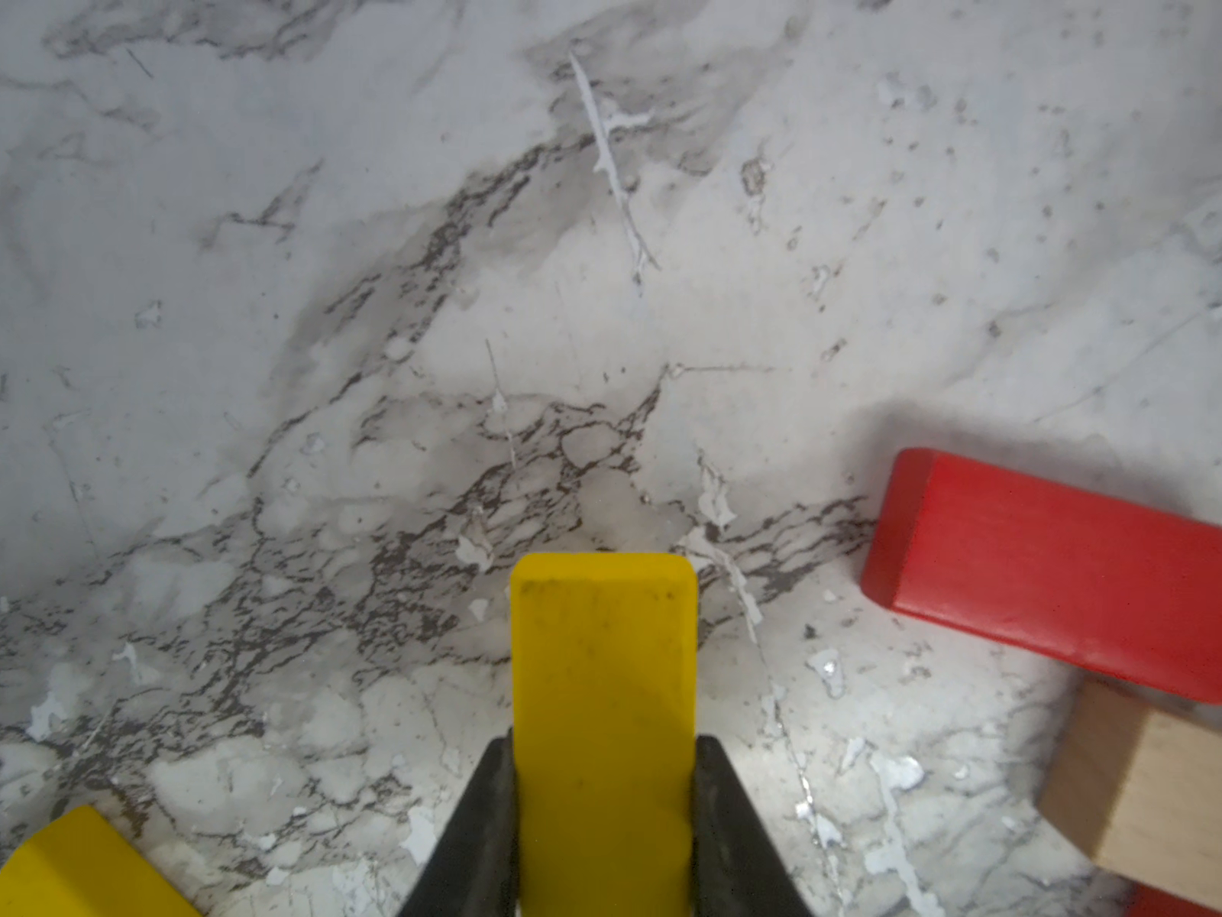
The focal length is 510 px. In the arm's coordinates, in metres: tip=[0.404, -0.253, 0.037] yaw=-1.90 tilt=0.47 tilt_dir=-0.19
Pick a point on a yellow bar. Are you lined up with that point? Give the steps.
Yellow bar: at (600, 609)
Where the gripper would land: (590, 757)
Offset right in the picture ≈ 0.004 m
Offset up in the picture ≈ 0.030 m
Picture right, in the arm's axes = (cos(yaw), sin(yaw)) = (cos(-1.90), sin(-1.90)) = (-0.323, -0.946)
Picture up, in the arm's axes = (-sin(yaw), cos(yaw)) = (0.946, -0.323)
Move = offset right × picture right + offset up × picture up = 0.004 × (-0.323, -0.946) + 0.030 × (0.946, -0.323) = (0.027, -0.013) m
Target = tip + move = (0.404, -0.253) + (0.027, -0.013) = (0.431, -0.266) m
Distance to move = √(0.027² + (-0.013)²) = 0.030 m
Lined up (within 0.02 m)? 0.030 ≥ 0.02, so no
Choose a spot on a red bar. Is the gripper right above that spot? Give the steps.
Red bar: at (1110, 584)
Where the gripper would land: (590, 757)
Offset right in the picture ≈ 0.095 m
Offset up in the picture ≈ 0.030 m
Picture right, in the arm's axes = (cos(yaw), sin(yaw)) = (cos(-1.90), sin(-1.90)) = (-0.323, -0.946)
Picture up, in the arm's axes = (-sin(yaw), cos(yaw)) = (0.946, -0.323)
Move = offset right × picture right + offset up × picture up = 0.095 × (-0.323, -0.946) + 0.030 × (0.946, -0.323) = (-0.002, -0.100) m
Target = tip + move = (0.404, -0.253) + (-0.002, -0.100) = (0.402, -0.353) m
Distance to move = √((-0.002)² + (-0.100)²) = 0.100 m
Lined up (within 0.02 m)? 0.100 ≥ 0.02, so no
